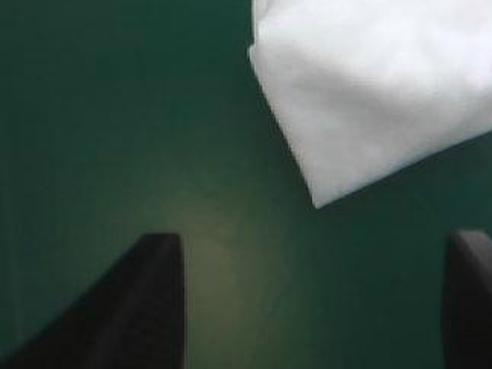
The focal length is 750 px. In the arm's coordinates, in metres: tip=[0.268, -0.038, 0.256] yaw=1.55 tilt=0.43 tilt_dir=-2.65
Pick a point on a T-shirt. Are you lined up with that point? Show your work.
T-shirt: at (469, 2)
Where the gripper would land: (413, 170)
Error right in the picture ≈ 0.024 m
Error up in the picture ≈ 0.061 m
Picture right, in the arm's axes = (cos(yaw), sin(yaw)) = (cos(1.55), sin(1.55)) = (0.021, 1.000)
Picture up, in the arm's axes = (-sin(yaw), cos(yaw)) = (-1.000, 0.021)
Move = error right × picture right + error up × picture up = 0.024 × (0.021, 1.000) + 0.061 × (-1.000, 0.021) = (-0.060, 0.025) m
New position = tip + move = (0.268, -0.038) + (-0.060, 0.025) = (0.208, -0.013) m
Length of the move = √((-0.060)² + 0.025²) = 0.065 m
Lined up (within 0.02 m)? 0.065 ≥ 0.02, so no
